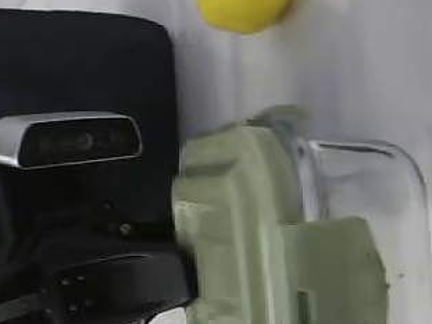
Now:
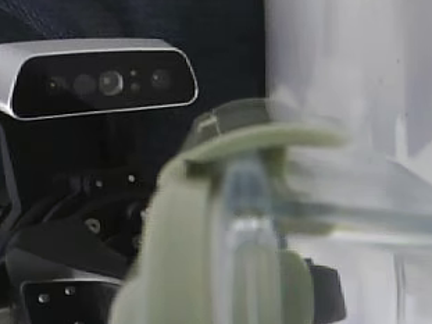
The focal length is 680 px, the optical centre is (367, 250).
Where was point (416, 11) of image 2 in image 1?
[303, 90]
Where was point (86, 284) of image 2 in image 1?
[102, 264]
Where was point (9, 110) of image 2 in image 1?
[15, 163]
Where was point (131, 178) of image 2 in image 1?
[106, 206]
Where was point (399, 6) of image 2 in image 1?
[290, 87]
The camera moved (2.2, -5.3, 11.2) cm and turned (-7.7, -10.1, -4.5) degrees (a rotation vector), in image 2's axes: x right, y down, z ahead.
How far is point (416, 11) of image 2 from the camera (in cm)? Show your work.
In image 1: (303, 90)
Lens distortion: small
Corrected for the turn = (303, 90) rotated by (7.7, 10.1, 4.5) degrees = (440, -10)
Parallax in x = 440 - 416 = 24 px
Pixels from centre = 440 - 367 = 73 px
Depth = (focal length · move right - pixels from centre · move ahead) / parallax = (680 · 2.2 - 73 · 11.2) / 24 = (1496 - 817.6) / 24 = 678.4 / 24 = 28.3 cm
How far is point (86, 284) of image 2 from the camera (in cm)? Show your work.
In image 1: (102, 264)
Lens distortion: small
Corrected for the turn = (102, 264) rotated by (7.7, 10.1, 4.5) degrees = (234, 158)
Parallax in x = 234 - 86 = 148 px
Pixels from centre = 234 - 367 = -133 px
Depth = (focal length · move right - pixels from centre · move ahead) / parallax = (680 · 2.2 - (-133) · 11.2) / 148 = (1496 - (-1489.6)) / 148 = 2985.6 / 148 = 20.2 cm
